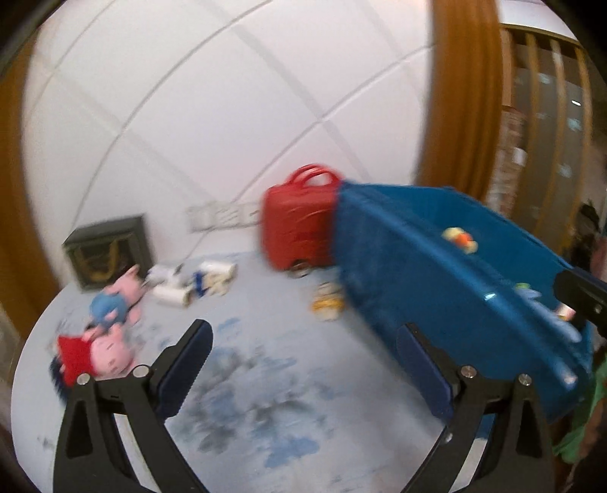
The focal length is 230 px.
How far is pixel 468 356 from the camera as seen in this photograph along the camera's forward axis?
224 mm

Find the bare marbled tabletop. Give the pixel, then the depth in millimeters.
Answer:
[266,398], 354 millimeters

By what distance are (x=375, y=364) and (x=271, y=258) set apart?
15.39 inches

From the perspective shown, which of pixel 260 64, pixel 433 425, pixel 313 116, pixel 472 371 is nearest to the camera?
pixel 472 371

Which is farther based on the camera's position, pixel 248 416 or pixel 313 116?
pixel 313 116

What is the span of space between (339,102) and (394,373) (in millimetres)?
738

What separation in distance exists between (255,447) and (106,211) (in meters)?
0.710

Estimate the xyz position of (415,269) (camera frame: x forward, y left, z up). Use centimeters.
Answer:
(30.4, -16.1, -1.8)

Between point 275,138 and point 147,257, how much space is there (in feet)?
1.653

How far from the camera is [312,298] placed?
0.589 metres

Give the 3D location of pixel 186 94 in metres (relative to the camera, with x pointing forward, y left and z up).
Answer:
(0.443, 0.303, 0.423)

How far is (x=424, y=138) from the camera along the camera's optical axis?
0.735 m

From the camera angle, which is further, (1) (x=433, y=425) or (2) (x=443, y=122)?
(2) (x=443, y=122)

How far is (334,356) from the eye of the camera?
1.454 feet

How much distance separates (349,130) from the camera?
65.6 centimetres

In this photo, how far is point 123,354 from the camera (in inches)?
12.59

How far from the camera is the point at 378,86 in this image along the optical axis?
592 mm

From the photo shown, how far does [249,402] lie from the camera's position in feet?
1.128
